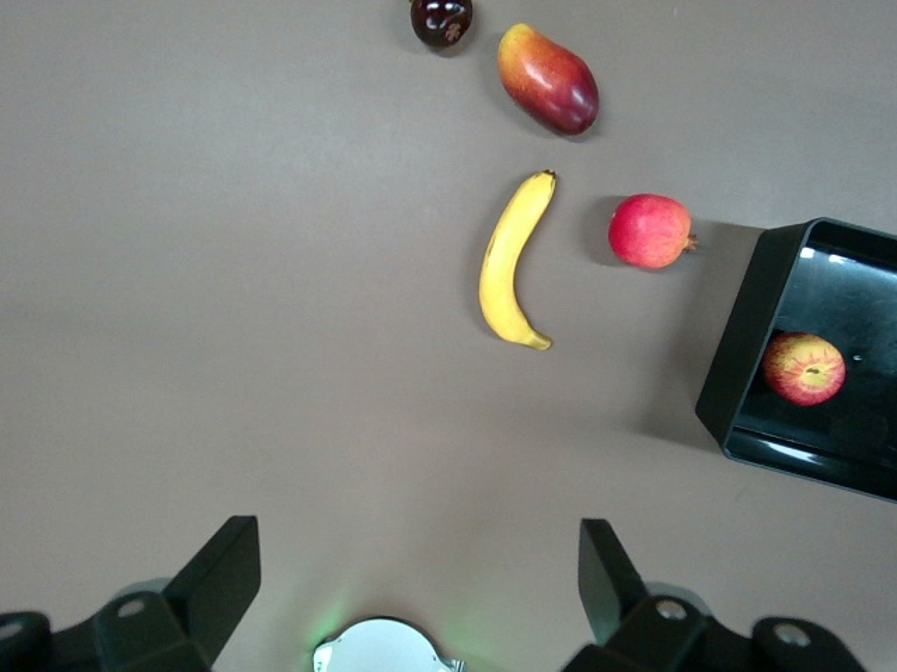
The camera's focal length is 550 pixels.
What's the distance to the banana from the camera position, in millimeters?
Answer:
585
Should the hand be moved left or right to match up with the banana?
Answer:
right
How far up or down in the gripper frame must the TCP shift to be aligned with the banana, in millimeters? Count down as positive.
Answer:
-55
